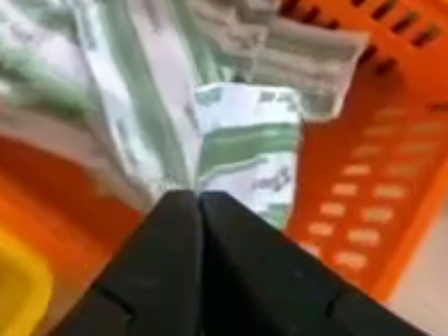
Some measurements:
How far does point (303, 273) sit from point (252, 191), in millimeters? about 122 millimeters
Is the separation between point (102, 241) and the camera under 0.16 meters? no
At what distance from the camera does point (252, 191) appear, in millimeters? about 202 millimeters
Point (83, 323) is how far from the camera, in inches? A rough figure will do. about 3 inches
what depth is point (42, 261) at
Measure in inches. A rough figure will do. about 7 inches
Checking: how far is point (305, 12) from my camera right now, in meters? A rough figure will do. about 0.23 meters
